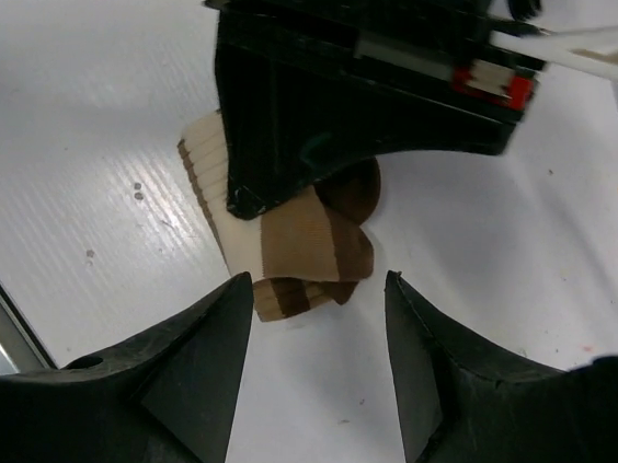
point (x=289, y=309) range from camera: 19.3cm
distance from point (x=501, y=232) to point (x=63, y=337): 24.0cm
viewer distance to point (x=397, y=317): 11.8cm
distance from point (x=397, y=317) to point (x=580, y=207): 17.7cm
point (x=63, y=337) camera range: 22.9cm
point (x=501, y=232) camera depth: 23.3cm
